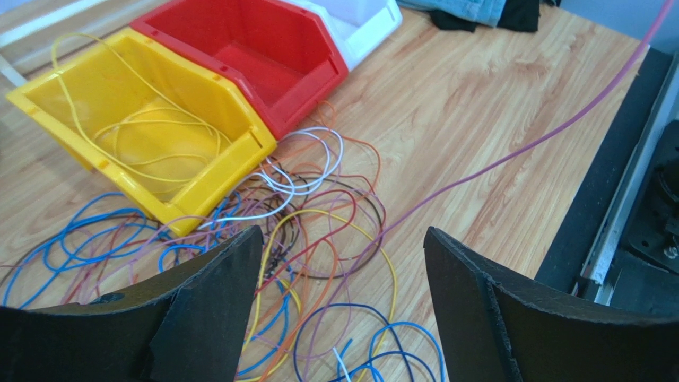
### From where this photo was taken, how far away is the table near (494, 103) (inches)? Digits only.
16.0

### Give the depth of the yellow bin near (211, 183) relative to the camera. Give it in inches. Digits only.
11.3

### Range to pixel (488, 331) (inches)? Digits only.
3.3

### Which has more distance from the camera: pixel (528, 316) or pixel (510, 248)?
pixel (510, 248)

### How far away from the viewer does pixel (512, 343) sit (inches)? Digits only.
2.8

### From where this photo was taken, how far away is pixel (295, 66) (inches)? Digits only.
16.0

